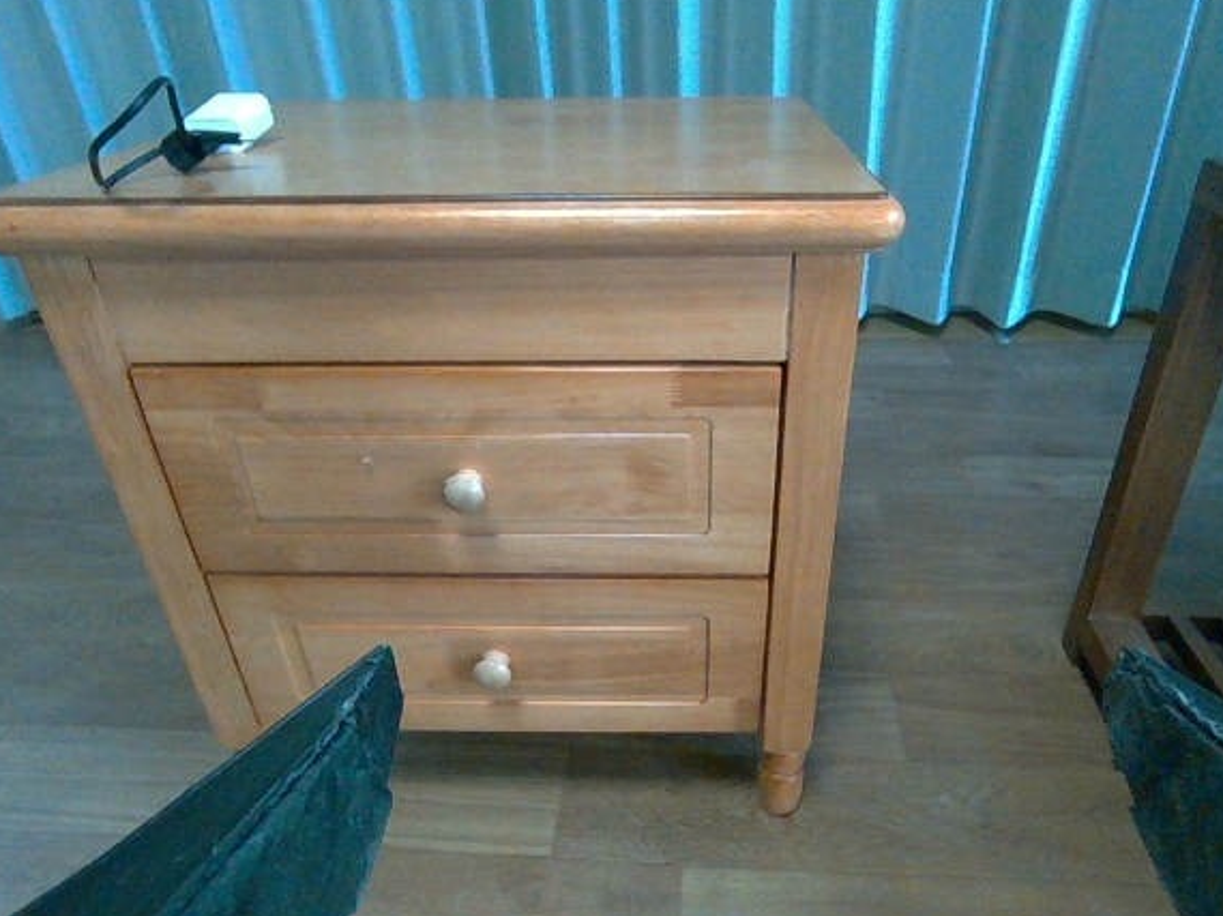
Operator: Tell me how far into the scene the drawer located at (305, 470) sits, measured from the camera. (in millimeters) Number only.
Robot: 512
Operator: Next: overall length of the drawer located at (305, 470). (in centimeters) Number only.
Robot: 36.6
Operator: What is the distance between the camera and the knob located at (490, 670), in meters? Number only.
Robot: 0.576
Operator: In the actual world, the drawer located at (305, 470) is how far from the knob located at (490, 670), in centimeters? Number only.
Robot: 17.8
